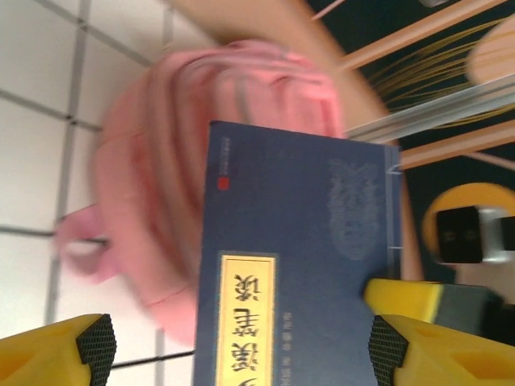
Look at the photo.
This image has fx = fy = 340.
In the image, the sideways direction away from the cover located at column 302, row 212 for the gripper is left.
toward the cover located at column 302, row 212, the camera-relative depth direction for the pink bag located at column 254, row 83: closer
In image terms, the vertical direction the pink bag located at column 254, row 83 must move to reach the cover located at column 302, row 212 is down.
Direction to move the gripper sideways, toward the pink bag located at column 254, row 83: right.
